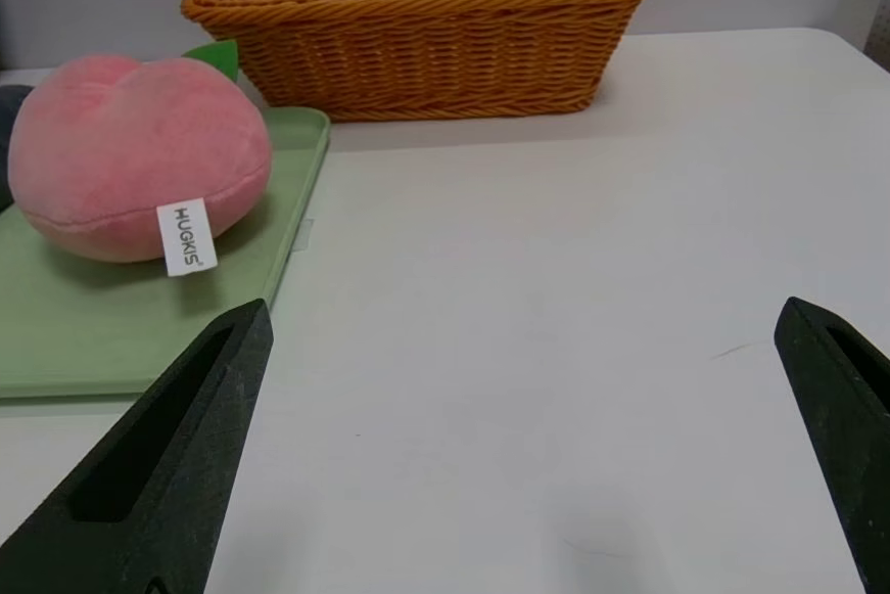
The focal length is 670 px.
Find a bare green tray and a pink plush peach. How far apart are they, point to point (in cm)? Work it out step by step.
Bare green tray: at (65, 325), depth ~ 30.3 cm
Pink plush peach: at (138, 138), depth ~ 28.8 cm
Gap across the image ~ 9.1 cm
Depth gap = 30.3 - 28.8 = 1.5 cm
Total distance = sqrt(gap across the image**2 + depth gap**2) = sqrt(9.1**2 + 1.5**2) = 9.2 cm
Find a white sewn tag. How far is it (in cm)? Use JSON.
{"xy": [184, 218], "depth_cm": 29.2}
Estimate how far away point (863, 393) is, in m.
0.092
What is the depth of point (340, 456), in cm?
24.1
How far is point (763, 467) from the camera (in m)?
0.228
